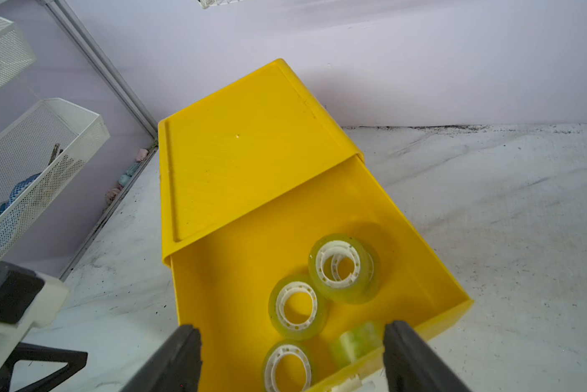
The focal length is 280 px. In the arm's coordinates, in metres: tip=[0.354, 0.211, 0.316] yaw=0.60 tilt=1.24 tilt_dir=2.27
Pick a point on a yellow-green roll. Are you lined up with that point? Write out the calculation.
Yellow-green roll: pixel (362, 338)
Where the gripper would land if lowered vertically: (336, 386)
Offset right in the picture ≈ 0.017 m
Offset up in the picture ≈ 0.026 m
Picture right, in the arm's axes = (cos(yaw), sin(yaw)) = (cos(0.60), sin(0.60)) = (0.825, 0.565)
Picture up, in the arm's axes = (-sin(yaw), cos(yaw)) = (-0.565, 0.825)
Move = offset right · picture right + offset up · picture up = 0.017 · (0.825, 0.565) + 0.026 · (-0.565, 0.825) = (-0.001, 0.031) m
Target = tip + move = (0.354, 0.211) + (-0.001, 0.031) = (0.353, 0.242) m
Distance to move = √((-0.001)² + 0.031²) = 0.031 m
Lined up (within 0.02 m)? 0.031 ≥ 0.02, so no
